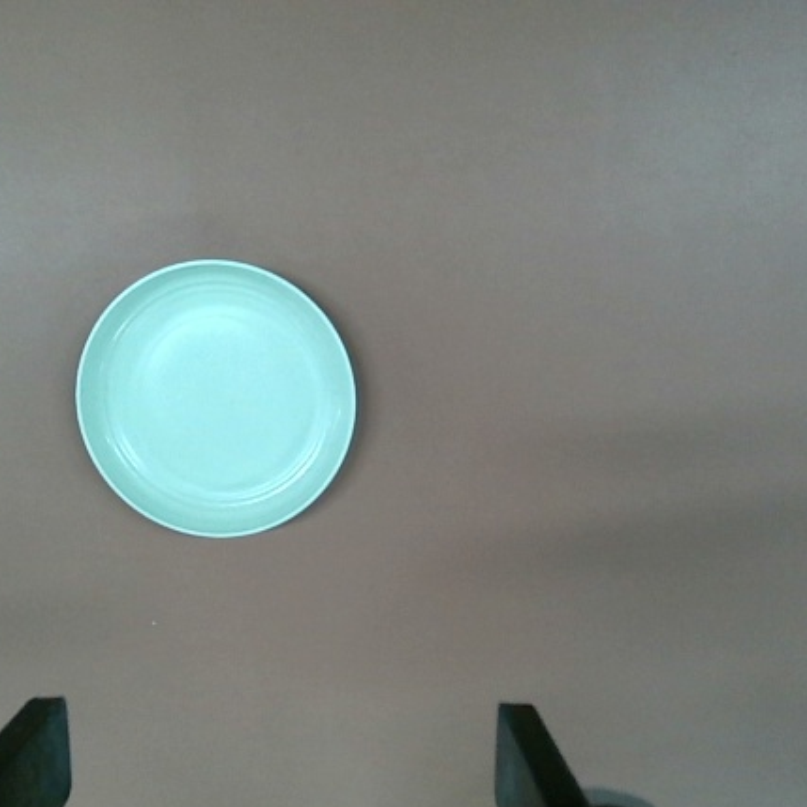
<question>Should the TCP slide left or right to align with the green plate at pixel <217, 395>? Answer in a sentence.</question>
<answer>The answer is left.</answer>
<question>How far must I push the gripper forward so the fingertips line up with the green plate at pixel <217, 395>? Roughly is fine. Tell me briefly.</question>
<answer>Close to 15 inches.</answer>
